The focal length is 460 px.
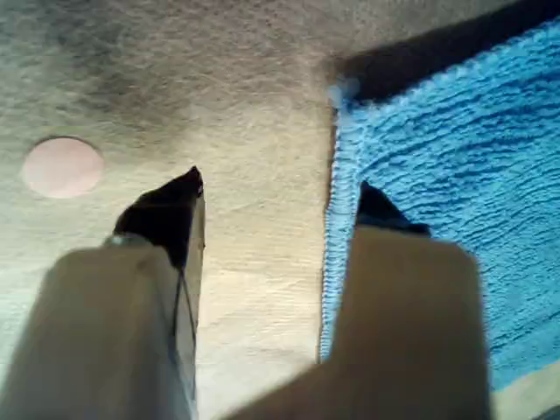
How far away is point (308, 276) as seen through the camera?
12.4cm

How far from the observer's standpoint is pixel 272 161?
0.297ft

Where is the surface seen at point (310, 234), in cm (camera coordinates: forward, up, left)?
(11.2, -0.4, -1.2)

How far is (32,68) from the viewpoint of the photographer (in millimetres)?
61

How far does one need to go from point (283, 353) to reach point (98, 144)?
0.10 m

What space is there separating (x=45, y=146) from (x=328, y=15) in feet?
0.16

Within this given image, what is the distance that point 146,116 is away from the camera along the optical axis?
7.3 cm

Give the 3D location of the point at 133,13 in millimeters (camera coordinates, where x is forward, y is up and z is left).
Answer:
(62, 27, 17)

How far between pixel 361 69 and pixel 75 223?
0.192 ft

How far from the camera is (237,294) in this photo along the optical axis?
0.12 meters

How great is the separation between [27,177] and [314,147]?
0.172ft

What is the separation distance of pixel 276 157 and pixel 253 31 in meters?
0.03

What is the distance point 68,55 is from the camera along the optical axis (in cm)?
6.2

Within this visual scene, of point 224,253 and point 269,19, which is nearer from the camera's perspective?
point 269,19

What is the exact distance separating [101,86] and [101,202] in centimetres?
2.2

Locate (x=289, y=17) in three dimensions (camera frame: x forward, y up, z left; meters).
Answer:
(0.071, 0.031, -0.004)

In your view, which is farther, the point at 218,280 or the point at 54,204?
the point at 218,280

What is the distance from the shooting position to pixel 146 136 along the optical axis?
7.5 centimetres

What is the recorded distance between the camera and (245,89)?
0.08 meters

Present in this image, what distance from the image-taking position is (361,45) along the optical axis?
0.08 metres
